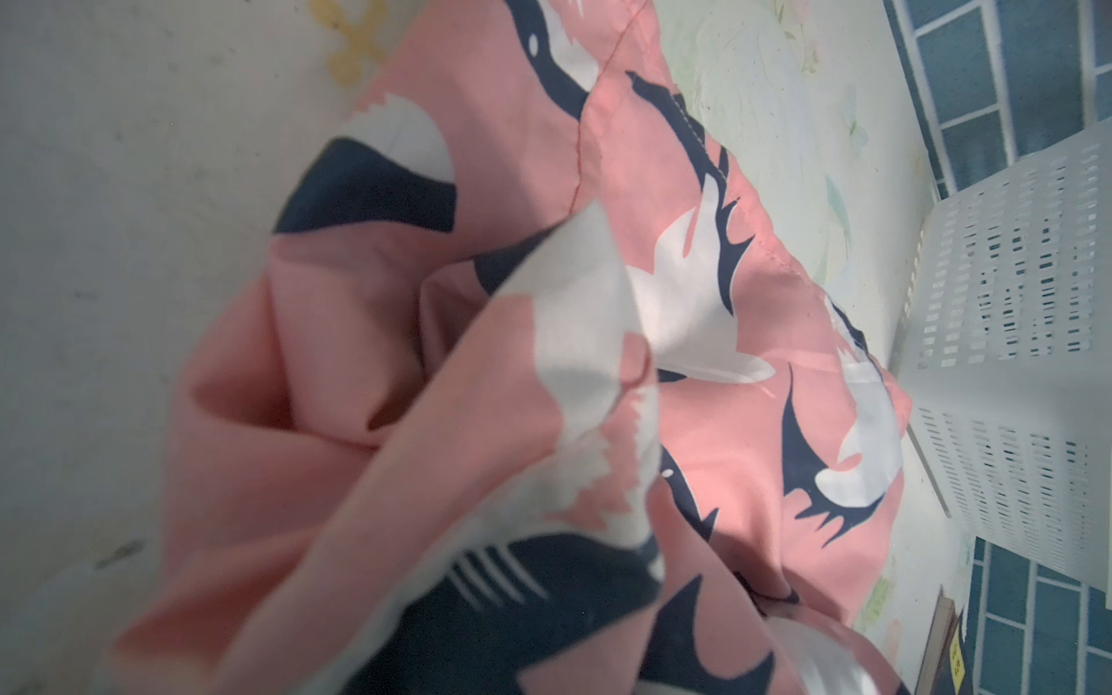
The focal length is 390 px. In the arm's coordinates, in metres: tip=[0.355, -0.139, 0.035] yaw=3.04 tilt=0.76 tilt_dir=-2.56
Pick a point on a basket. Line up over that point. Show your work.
Basket: pixel (1002, 363)
Where the gripper would land: (498, 546)
Offset right in the image ≈ 0.329 m
Offset up in the image ≈ 0.047 m
Image right, in the arm's axes = (cos(yaw), sin(yaw)) = (cos(3.04), sin(3.04)) = (-0.995, 0.101)
Image up, in the arm's axes = (-sin(yaw), cos(yaw)) = (-0.101, -0.995)
Move = offset right × image right + offset up × image up = 0.329 × (-0.995, 0.101) + 0.047 × (-0.101, -0.995) = (-0.332, -0.014) m
New position = tip + move = (0.355, -0.139) + (-0.332, -0.014) = (0.023, -0.153) m
Distance to move = √((-0.332)² + (-0.014)²) = 0.332 m
Lined up already (within 0.02 m)? 0.332 ≥ 0.02, so no
